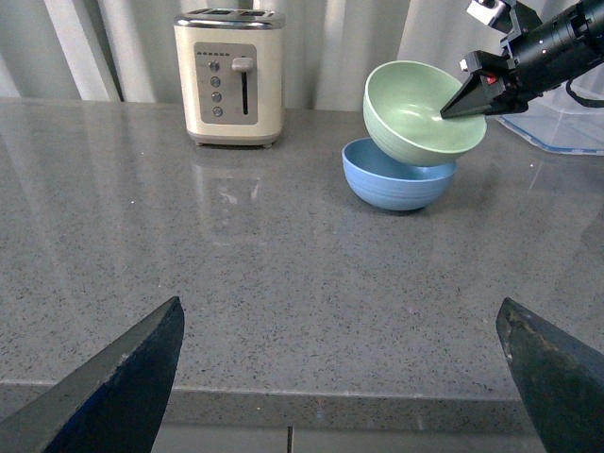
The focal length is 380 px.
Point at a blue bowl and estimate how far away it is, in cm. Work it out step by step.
Position in the image: (391, 184)
Endpoints: (343, 164), (443, 192)
Apparent size = sqrt((443 - 343)^2 + (192 - 164)^2) = 104 px
Real size: about 11.3 cm
Distance from the camera = focal length * real size / apparent size = 380 * 11.3 / 104 = 41.3 cm
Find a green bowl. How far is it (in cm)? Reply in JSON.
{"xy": [406, 96], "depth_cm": 46.3}
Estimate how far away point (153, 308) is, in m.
0.298
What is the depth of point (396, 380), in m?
0.252
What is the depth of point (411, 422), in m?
0.252
